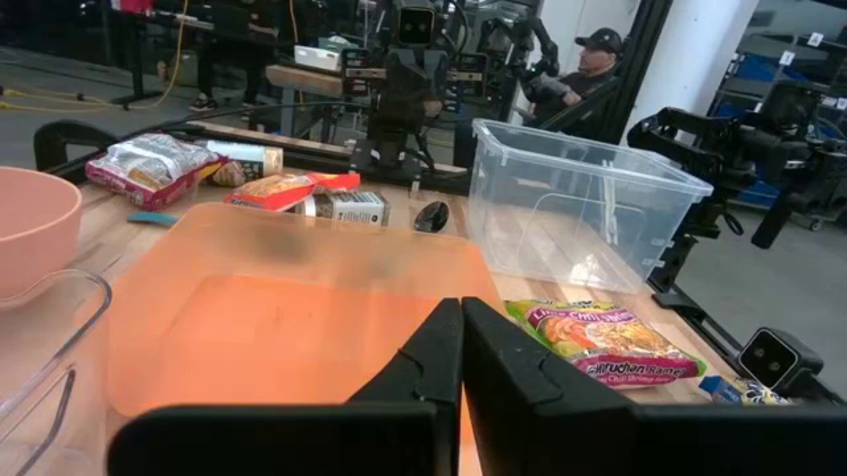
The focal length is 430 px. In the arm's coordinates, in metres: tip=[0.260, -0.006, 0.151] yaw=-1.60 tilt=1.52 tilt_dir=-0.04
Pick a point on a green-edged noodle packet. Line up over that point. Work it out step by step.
Green-edged noodle packet: pixel (602, 340)
Spot straight below the gripper: below the image
Error right in the image: about 0.158 m
Error up in the image: about 0.194 m
Image right, in the arm's axes = (cos(yaw), sin(yaw)) = (cos(-1.60), sin(-1.60)) = (-0.029, -1.000)
Image up, in the arm's axes = (-sin(yaw), cos(yaw)) = (1.000, -0.029)
Move = error right * image right + error up * image up = 0.158 * (-0.029, -1.000) + 0.194 * (1.000, -0.029) = (0.189, -0.164) m
Goal = tip + move = (0.260, -0.006) + (0.189, -0.164) = (0.449, -0.170) m
Distance to move = sqrt(0.189^2 + (-0.164)^2) = 0.250 m
Lined up to begin with (within 0.02 m)? 0.250 >= 0.02, so no
